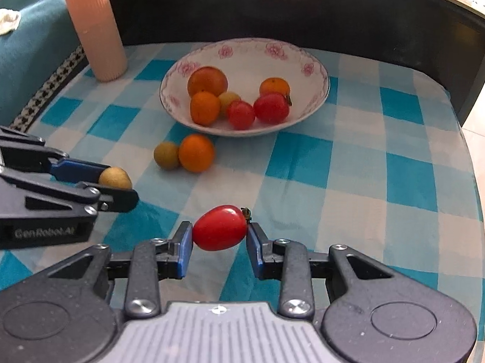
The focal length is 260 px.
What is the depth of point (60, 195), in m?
0.122
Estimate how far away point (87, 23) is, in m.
0.286
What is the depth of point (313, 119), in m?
0.265
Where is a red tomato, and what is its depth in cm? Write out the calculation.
Position in the image: (220, 228)
Opposite edges: (221, 205), (221, 250)
Apparent size = 250 - 205 = 45 px
True size ≈ 2.4 cm
Distance = focal length * true size / apparent size = 260 * 2.4 / 45 = 13.9 cm
